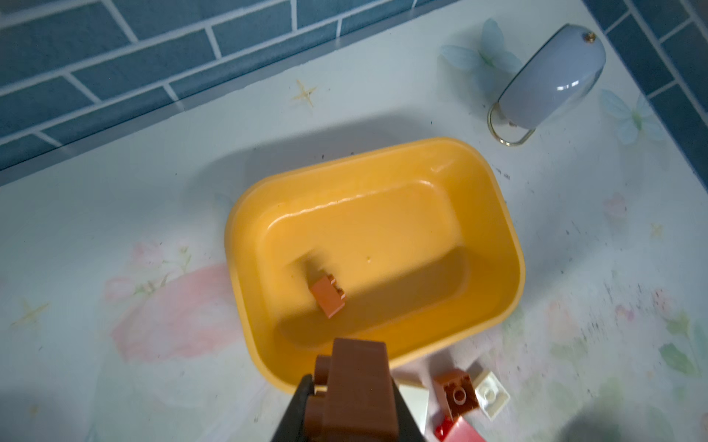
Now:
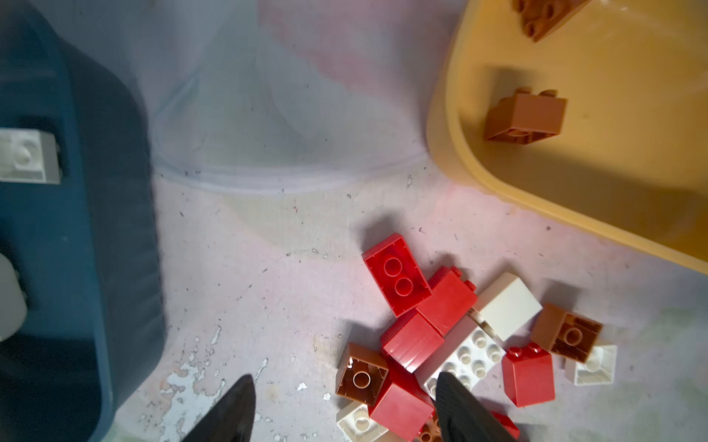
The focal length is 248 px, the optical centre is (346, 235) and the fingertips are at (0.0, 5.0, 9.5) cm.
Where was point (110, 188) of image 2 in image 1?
out of view
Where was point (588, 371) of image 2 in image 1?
[490, 402]
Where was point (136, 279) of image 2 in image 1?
out of view
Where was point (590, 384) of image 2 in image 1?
[502, 408]
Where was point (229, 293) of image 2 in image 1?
out of view
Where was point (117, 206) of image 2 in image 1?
out of view
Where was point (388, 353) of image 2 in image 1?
out of view
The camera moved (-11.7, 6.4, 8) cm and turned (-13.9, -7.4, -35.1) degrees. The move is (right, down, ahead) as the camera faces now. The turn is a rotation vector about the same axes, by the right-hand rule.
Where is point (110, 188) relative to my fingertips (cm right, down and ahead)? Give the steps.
Match in image 1: out of view, so can't triangulate
Depth ≈ 14.4 cm
Right of the camera = (x - centre x) · depth / focal length = (110 - 346) · 14.4 / 248 = -13.7 cm
Down from the camera = (y - centre y) · depth / focal length = (188 - 235) · 14.4 / 248 = -2.7 cm
From the fingertips = (right, down, depth) - fingertips = (-13.7, -2.7, 14.4) - (0.0, 5.0, 9.5) = (-13.7, -7.7, 4.9) cm
Would the fingertips close on that exact spot? no
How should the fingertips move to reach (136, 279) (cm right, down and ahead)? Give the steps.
Match in image 1: out of view, so can't triangulate
Depth ≈ 16.4 cm
Right of the camera ≈ -13.9 cm
Down from the camera ≈ 2.6 cm
From the fingertips = (right, down, depth) - fingertips = (-13.9, 2.6, 16.4) - (0.0, 5.0, 9.5) = (-13.9, -2.4, 6.9) cm
Would the fingertips close on that exact spot? no
